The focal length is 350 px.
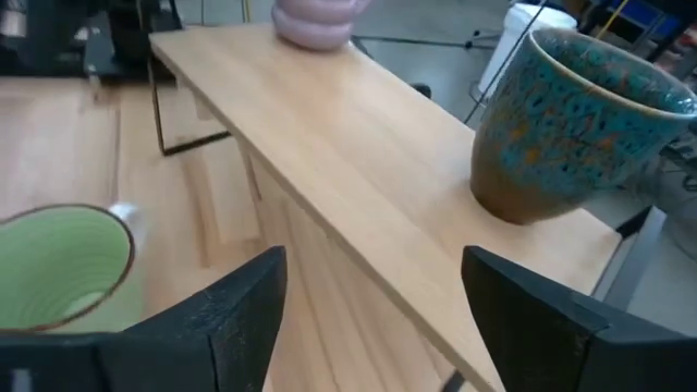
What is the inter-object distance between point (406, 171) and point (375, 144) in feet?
0.118

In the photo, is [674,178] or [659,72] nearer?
[659,72]

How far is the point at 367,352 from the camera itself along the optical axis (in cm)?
31.9

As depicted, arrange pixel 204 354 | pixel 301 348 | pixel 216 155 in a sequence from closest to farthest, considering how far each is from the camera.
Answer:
pixel 204 354, pixel 301 348, pixel 216 155

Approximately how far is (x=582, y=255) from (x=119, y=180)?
1.460ft

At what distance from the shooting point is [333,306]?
342 mm

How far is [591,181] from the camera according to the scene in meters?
0.198

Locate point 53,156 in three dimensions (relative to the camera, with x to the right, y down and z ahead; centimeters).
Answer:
(-32.2, -4.5, 38.4)

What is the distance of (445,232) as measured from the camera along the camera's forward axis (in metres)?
0.240

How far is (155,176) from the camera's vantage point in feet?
1.303

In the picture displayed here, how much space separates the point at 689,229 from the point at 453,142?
2565 mm

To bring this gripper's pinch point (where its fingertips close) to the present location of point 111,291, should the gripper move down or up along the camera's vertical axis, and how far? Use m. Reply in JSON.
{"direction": "down", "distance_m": 0.036}

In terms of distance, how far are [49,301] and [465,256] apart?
0.291m

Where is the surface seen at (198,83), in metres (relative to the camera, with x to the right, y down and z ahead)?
(-0.121, -0.094, 0.288)

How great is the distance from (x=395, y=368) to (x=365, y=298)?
0.070 meters

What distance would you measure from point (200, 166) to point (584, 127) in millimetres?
386

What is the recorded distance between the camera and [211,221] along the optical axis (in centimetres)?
37.5

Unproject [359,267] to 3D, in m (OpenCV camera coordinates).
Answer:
(0.009, 0.043, 0.216)

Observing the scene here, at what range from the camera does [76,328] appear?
19.5cm

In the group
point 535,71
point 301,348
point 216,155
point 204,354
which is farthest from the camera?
point 216,155

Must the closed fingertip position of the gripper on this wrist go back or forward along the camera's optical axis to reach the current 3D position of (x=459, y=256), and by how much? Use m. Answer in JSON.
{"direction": "forward", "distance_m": 0.120}

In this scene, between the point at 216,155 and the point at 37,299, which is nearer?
the point at 37,299

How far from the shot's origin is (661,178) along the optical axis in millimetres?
2347

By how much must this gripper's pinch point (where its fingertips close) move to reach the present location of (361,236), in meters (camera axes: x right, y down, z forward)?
(-0.001, 0.006, 0.112)

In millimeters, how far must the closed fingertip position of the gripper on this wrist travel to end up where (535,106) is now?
144

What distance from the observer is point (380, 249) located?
0.715ft

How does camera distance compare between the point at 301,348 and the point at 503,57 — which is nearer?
the point at 301,348
